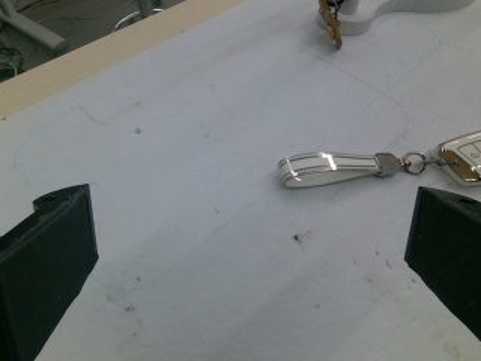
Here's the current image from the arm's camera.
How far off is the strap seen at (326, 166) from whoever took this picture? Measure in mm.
230
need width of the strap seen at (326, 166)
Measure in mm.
20
